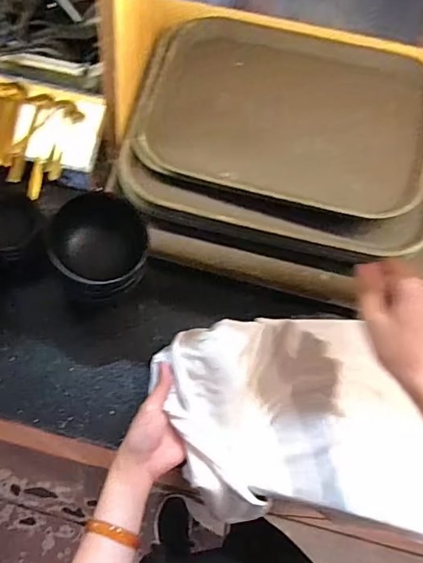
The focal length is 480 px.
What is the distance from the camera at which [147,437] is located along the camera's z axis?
1.611 feet

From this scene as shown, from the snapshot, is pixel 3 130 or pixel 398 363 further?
pixel 3 130

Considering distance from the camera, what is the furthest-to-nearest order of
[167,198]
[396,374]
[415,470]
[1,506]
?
1. [1,506]
2. [167,198]
3. [415,470]
4. [396,374]

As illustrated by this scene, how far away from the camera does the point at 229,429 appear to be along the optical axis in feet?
1.697

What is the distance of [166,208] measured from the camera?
2.054ft

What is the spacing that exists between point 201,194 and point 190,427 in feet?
0.956

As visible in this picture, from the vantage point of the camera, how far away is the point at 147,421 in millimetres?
497

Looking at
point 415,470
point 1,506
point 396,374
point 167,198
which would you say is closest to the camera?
point 396,374

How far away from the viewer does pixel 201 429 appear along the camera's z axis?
0.509 m

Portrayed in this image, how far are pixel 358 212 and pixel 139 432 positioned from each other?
367 mm

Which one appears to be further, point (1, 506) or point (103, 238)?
point (1, 506)

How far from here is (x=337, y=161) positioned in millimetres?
655

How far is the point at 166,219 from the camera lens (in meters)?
0.622

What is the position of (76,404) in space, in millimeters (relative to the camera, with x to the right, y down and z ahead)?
(-160, 148, 530)

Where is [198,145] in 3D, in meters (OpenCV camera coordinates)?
(-0.022, -0.156, 0.632)

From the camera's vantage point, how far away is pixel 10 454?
1176mm

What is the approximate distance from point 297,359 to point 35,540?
0.968 m

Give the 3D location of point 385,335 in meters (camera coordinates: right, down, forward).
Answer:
(0.160, 0.058, 0.478)

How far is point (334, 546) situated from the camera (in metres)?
1.235

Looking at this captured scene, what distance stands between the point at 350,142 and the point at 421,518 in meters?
0.450

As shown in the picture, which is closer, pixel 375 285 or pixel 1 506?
pixel 375 285

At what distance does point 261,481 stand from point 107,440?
18.2 cm

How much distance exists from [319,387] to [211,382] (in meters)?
0.147
